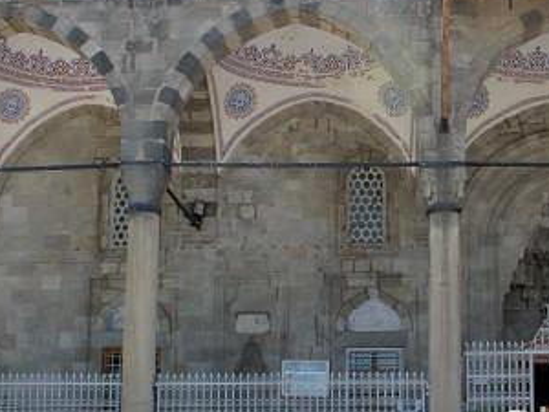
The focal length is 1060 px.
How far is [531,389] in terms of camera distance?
37.3 ft

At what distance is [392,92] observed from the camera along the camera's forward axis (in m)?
15.1

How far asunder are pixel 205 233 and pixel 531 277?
16.0ft

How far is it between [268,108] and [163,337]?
143 inches

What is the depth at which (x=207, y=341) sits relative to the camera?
1540 centimetres

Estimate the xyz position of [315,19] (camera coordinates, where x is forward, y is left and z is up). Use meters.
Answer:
(12.46, -0.48, 2.16)

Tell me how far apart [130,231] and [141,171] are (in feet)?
2.30

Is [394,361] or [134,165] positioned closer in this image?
[134,165]

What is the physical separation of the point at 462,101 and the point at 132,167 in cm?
383

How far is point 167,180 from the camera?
12.6 m

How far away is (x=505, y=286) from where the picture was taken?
15317mm

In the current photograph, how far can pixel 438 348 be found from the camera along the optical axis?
11.5 meters

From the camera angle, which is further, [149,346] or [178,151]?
[178,151]

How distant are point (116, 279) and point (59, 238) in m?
1.06

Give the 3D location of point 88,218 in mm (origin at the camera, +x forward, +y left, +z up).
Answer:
(16214, 2740, -197)

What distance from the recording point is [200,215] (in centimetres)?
1578

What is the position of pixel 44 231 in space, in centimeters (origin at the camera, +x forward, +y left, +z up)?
(1624, 338, -39)

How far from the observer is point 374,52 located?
12293mm

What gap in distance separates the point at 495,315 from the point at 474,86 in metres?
4.35

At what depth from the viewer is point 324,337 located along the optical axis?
1534cm

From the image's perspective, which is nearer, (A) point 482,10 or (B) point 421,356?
(A) point 482,10
